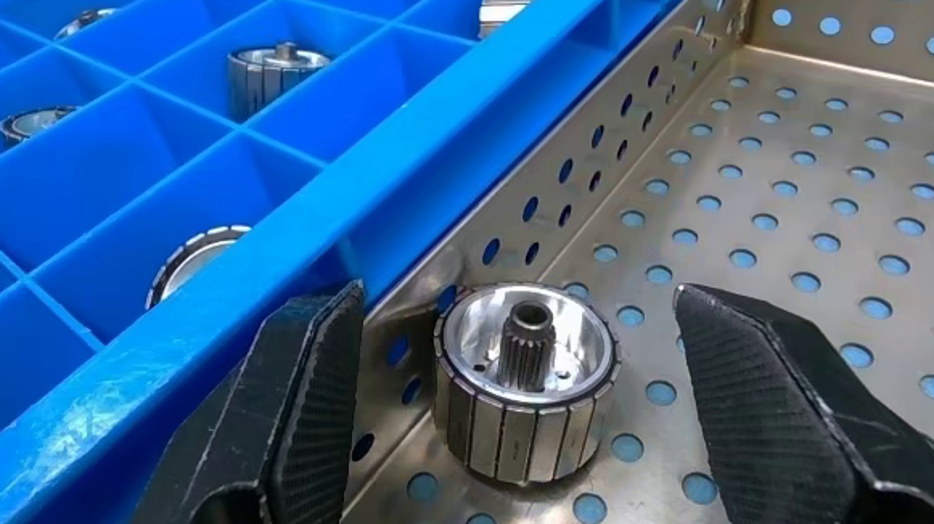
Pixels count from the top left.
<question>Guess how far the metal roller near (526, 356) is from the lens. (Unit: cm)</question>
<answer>It's about 11.5 cm away.</answer>
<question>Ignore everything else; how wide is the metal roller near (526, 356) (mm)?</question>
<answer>Looks like 31 mm.</answer>
